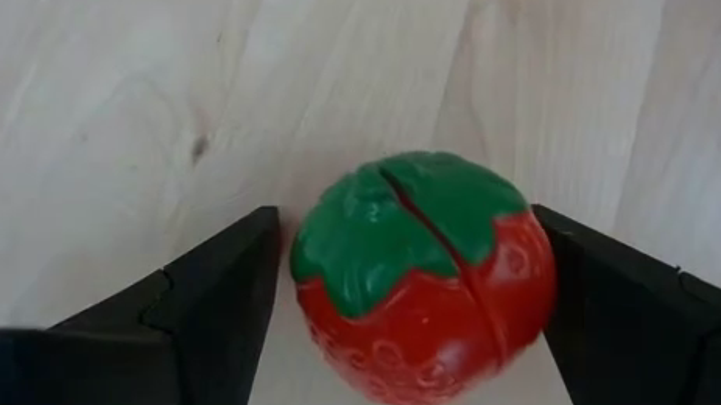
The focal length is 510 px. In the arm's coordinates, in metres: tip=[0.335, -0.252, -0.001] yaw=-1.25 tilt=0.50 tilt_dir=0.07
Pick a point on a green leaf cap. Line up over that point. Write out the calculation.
Green leaf cap: at (362, 235)
Spot straight below the gripper: (387, 228)
Offset right in the picture ≈ -0.009 m
Offset up in the picture ≈ 0.000 m
Picture right, in the arm's axes = (cos(yaw), sin(yaw)) = (cos(-1.25), sin(-1.25)) = (0.315, -0.949)
Picture up, in the arm's axes = (-sin(yaw), cos(yaw)) = (0.949, 0.315)
Move = offset right * picture right + offset up * picture up = -0.009 * (0.315, -0.949) + 0.000 * (0.949, 0.315) = (-0.003, 0.009) m
Target = tip + move = (0.335, -0.252) + (-0.003, 0.009) = (0.332, -0.243) m
Distance to move = sqrt((-0.003)^2 + 0.009^2) = 0.009 m
Lined up before moving (within 0.02 m)? 0.009 < 0.02, so yes
